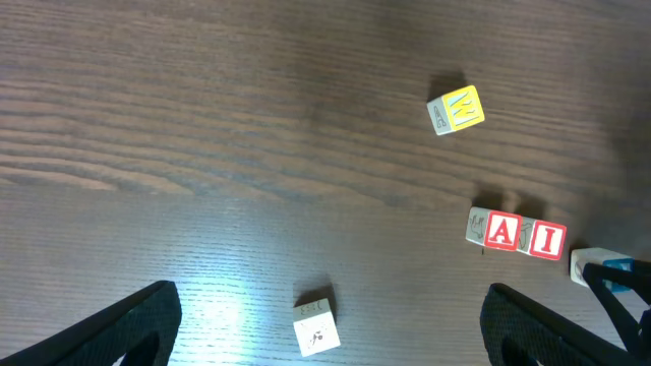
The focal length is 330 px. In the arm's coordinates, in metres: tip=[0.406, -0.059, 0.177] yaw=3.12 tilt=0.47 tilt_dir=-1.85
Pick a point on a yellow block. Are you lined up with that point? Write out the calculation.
Yellow block: pixel (462, 105)
Where the gripper would land: (298, 223)
Offset right in the image: about 0.127 m
Offset up in the image: about 0.097 m
Image right, in the arm's axes = (cos(yaw), sin(yaw)) = (cos(3.12), sin(3.12)) = (-1.000, 0.022)
Image up, in the arm's axes = (-sin(yaw), cos(yaw)) = (-0.022, -1.000)
Move = offset right * image right + offset up * image up = 0.127 * (-1.000, 0.022) + 0.097 * (-0.022, -1.000) = (-0.129, -0.094) m
New position = tip + move = (0.406, -0.059) + (-0.129, -0.094) = (0.277, -0.153) m
Length of the move = sqrt((-0.129)^2 + (-0.094)^2) = 0.160 m
Lined up (within 0.02 m)? 0.160 >= 0.02, so no
